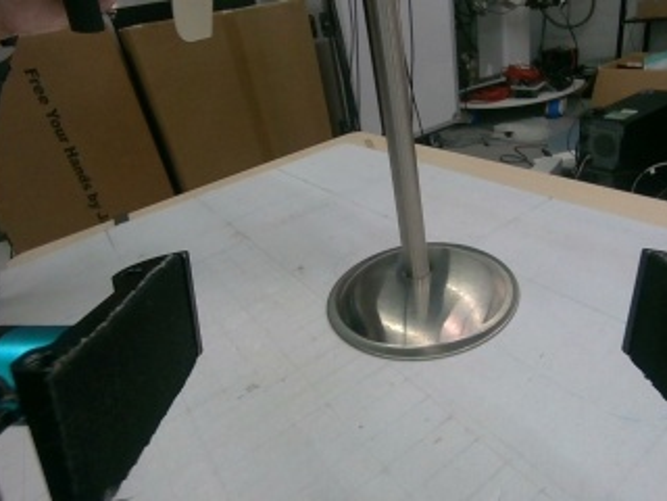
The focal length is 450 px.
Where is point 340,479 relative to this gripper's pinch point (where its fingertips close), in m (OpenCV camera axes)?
(-0.012, 0.105, 0.113)

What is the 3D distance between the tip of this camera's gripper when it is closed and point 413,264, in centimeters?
23.0

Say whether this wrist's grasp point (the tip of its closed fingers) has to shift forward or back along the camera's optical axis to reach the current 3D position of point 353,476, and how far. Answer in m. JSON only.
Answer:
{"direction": "forward", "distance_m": 0.113}

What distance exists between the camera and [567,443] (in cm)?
21.3

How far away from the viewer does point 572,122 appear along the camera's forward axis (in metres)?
2.704

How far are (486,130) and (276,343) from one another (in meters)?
2.907

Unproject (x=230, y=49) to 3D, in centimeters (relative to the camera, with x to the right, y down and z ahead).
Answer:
(-41.7, -82.1, 187.1)

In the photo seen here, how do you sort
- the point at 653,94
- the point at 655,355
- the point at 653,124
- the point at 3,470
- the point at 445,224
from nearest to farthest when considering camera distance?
the point at 655,355
the point at 3,470
the point at 445,224
the point at 653,124
the point at 653,94

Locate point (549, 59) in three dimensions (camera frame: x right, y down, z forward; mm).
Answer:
(1579, -1394, 3199)

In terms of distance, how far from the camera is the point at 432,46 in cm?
283.1

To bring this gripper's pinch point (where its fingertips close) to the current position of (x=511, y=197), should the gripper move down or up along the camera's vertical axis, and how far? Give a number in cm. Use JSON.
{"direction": "up", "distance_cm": 6.4}

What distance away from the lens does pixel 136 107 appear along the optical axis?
5.664ft

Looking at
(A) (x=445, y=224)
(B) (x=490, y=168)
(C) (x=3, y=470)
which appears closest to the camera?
(C) (x=3, y=470)

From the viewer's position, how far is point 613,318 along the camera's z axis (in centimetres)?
28.0

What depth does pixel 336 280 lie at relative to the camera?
39.1 centimetres

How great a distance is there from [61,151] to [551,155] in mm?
2173

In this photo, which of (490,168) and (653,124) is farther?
(653,124)

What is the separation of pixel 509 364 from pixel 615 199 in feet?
0.871

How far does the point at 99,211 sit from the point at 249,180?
1.282m

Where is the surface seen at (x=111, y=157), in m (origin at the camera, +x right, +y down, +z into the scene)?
(-0.813, -0.342, 1.713)

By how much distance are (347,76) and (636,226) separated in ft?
6.761

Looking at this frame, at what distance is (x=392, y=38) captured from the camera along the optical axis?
26.3cm

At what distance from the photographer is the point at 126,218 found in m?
0.663

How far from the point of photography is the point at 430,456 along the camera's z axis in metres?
0.225

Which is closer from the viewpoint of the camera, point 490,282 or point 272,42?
point 490,282

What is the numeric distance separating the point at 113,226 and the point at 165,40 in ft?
4.538

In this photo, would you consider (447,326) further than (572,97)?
No
